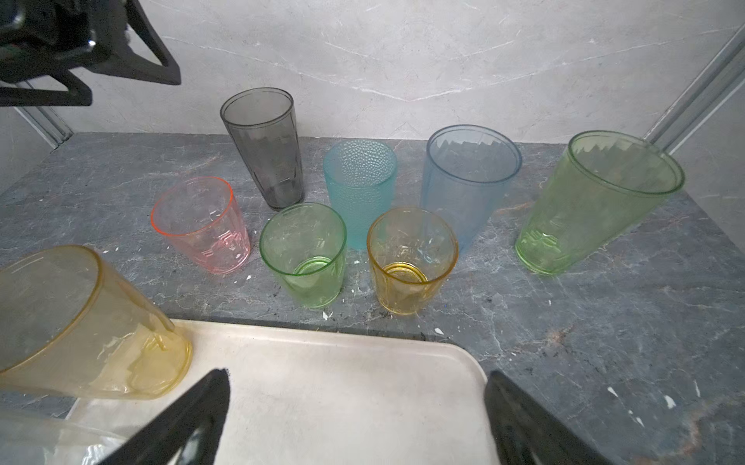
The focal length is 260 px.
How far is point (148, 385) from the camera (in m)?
0.226
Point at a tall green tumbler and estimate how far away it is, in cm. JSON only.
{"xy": [591, 186], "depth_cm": 22.0}
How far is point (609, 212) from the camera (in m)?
0.223
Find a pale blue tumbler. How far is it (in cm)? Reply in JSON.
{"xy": [353, 192], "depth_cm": 26.0}
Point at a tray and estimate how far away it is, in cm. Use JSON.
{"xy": [335, 398], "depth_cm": 24.6}
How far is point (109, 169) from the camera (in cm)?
46.7
